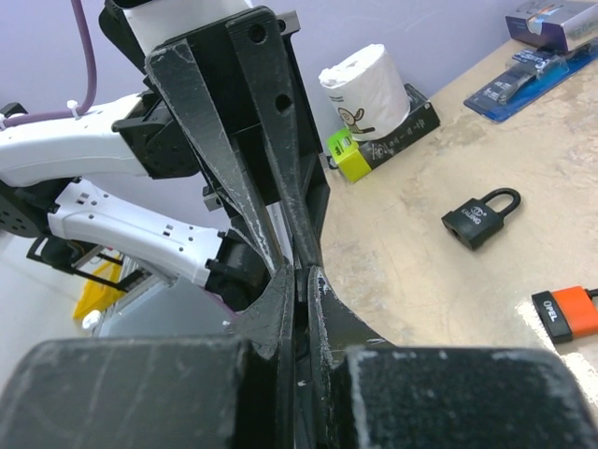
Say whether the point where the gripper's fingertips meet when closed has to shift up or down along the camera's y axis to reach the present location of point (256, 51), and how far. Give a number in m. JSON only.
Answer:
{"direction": "up", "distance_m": 0.097}

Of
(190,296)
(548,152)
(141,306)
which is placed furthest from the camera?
(141,306)

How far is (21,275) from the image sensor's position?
254.5 cm

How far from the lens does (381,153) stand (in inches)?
24.78

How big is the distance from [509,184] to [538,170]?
3.6 centimetres

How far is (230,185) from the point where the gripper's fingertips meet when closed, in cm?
5.2

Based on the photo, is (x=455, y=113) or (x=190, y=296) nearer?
(x=455, y=113)

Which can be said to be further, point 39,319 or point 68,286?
point 68,286

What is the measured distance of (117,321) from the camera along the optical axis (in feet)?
2.85

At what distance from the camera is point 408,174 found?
58.9 centimetres

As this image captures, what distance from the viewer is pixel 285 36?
0.598ft

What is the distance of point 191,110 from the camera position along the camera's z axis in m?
0.17

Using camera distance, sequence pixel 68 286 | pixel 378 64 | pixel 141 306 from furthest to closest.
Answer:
1. pixel 68 286
2. pixel 141 306
3. pixel 378 64

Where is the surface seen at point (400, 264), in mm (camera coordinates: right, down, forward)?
(125, 45, 489)

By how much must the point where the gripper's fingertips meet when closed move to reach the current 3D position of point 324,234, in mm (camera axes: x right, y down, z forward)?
(32, -11, 471)

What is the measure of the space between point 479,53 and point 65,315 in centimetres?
305.9

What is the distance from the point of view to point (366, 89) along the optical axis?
550 millimetres

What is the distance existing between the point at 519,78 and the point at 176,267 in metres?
0.57

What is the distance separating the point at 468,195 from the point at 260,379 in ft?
1.65

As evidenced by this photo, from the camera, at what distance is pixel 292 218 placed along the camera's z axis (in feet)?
0.52

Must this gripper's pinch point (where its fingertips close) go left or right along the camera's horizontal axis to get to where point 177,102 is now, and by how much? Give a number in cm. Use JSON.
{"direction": "left", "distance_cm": 5.6}

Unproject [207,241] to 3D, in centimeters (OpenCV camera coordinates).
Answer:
(-12.5, 1.5, 46.7)

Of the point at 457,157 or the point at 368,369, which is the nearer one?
the point at 368,369

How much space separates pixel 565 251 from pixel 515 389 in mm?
424

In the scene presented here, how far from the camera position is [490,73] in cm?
62.6

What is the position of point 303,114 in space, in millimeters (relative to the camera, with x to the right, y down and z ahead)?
(-2, -62, 196)

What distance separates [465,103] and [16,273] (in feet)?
9.93
